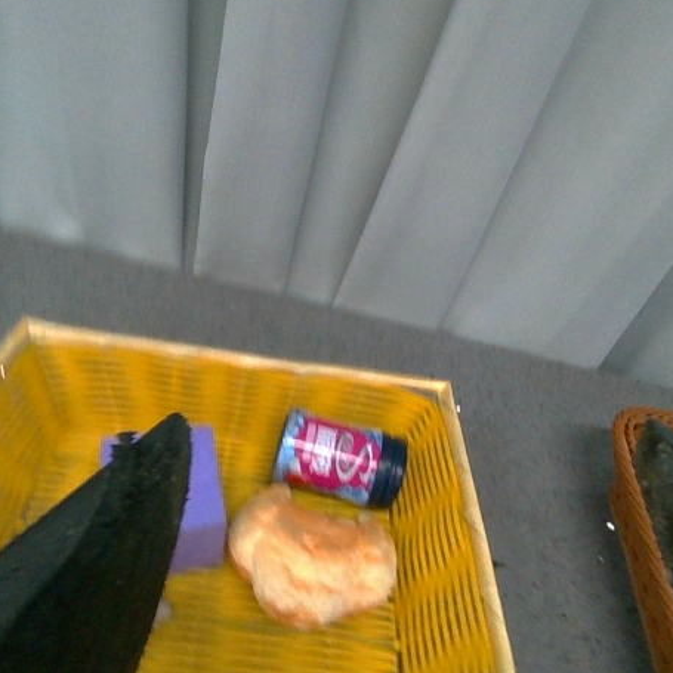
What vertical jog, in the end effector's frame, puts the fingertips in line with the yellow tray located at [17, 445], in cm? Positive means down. 15.8
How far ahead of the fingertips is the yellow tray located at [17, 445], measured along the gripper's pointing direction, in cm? 17.9
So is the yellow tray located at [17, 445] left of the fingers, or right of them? left
